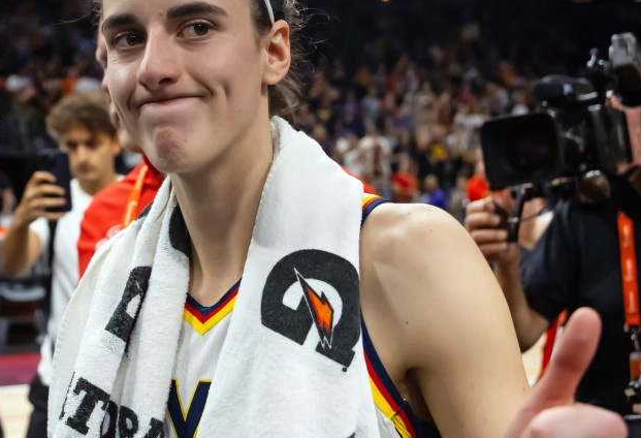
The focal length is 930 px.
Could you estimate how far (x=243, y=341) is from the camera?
4.41 feet

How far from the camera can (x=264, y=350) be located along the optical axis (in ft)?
4.36

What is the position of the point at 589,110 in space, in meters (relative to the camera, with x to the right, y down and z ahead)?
(0.67, -0.28, 2.45)

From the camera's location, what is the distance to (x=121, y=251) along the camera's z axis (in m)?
1.61

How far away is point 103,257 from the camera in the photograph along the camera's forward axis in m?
1.71

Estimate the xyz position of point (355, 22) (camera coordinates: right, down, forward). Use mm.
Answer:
(833, -4772, 22717)

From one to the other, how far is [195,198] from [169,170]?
0.44 ft

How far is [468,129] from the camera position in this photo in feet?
54.6

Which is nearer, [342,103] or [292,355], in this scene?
[292,355]

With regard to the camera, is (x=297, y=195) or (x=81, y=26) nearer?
(x=297, y=195)

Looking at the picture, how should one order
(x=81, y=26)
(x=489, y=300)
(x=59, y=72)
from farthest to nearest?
1. (x=81, y=26)
2. (x=59, y=72)
3. (x=489, y=300)

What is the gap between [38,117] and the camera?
1418cm

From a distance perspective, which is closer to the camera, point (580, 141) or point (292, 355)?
point (292, 355)

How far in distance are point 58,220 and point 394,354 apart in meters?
2.60

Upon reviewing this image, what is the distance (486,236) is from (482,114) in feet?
52.9

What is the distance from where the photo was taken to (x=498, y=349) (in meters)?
1.24

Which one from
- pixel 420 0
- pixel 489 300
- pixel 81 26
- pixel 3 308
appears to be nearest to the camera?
pixel 489 300

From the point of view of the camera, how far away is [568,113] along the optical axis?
249 cm

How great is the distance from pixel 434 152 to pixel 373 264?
13725mm

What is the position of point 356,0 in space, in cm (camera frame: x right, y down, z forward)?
(88, -544, 2330)

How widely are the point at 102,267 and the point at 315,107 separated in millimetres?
16292

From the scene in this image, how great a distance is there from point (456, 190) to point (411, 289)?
12.4 metres

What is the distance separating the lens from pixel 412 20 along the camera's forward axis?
77.8 feet
